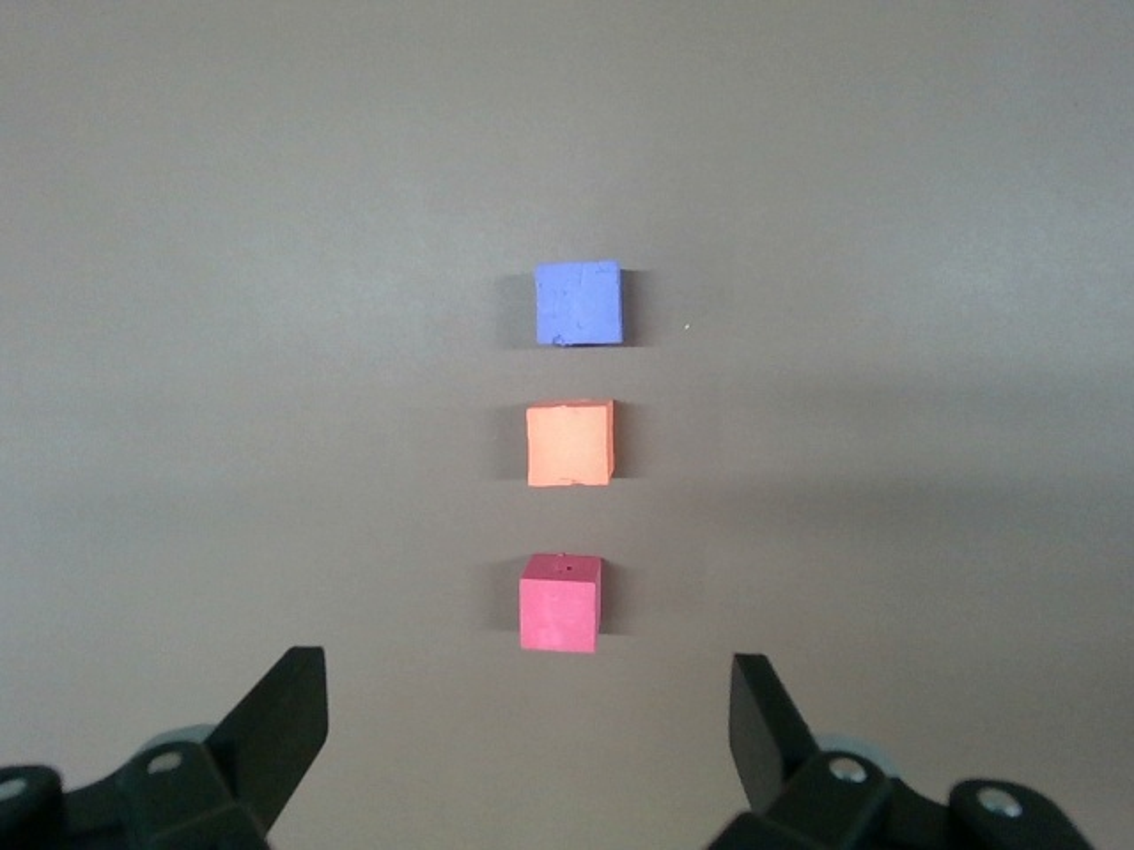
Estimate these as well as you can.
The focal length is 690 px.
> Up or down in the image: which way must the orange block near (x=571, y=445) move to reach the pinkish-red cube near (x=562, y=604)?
down
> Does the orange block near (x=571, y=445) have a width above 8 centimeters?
no
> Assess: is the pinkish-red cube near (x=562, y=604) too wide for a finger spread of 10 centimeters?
no
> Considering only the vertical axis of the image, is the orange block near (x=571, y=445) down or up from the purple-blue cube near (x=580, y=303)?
down
